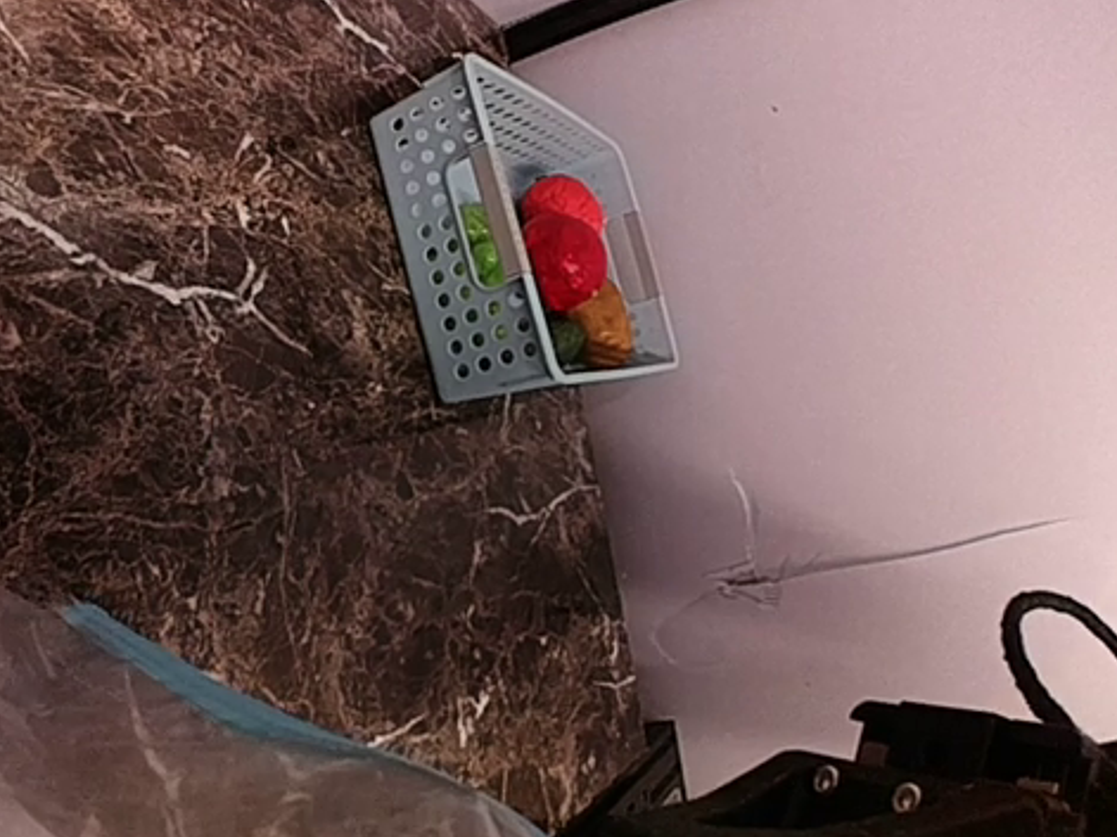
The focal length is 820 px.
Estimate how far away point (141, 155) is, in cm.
30.3
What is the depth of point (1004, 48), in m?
0.58
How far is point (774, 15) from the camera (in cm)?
67.5
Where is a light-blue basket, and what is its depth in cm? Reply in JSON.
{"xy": [480, 136], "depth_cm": 42.7}
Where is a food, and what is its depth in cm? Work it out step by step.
Position in the image: (570, 257)
Edges: (554, 215), (583, 303)
Apparent size = √((583 - 554)² + (303 - 215)²) = 93 px
True size ≈ 7.0 cm
Distance = focal length · true size / apparent size = 820 · 7.0 / 93 = 61.7 cm
